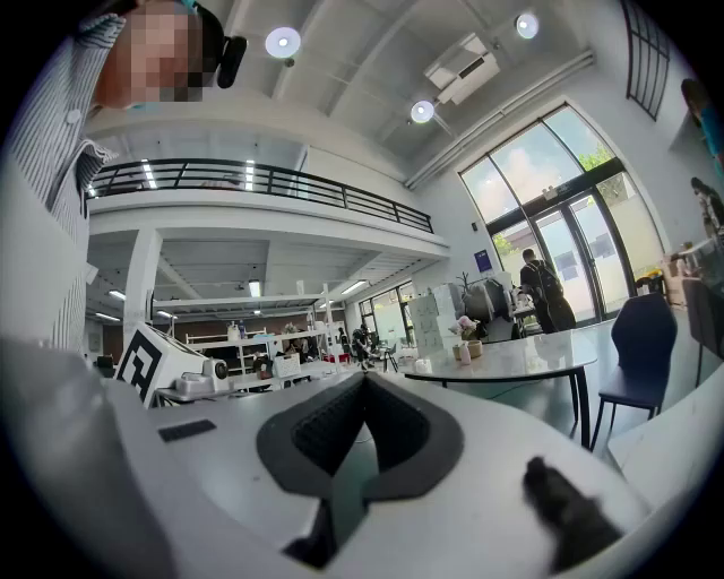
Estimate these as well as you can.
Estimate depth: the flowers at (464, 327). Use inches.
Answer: 37.0
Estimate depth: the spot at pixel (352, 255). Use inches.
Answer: 143.5
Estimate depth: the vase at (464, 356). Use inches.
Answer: 37.1
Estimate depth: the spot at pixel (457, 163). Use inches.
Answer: 140.9
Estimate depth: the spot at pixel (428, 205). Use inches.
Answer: 178.4
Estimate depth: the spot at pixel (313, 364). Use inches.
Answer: 79.3
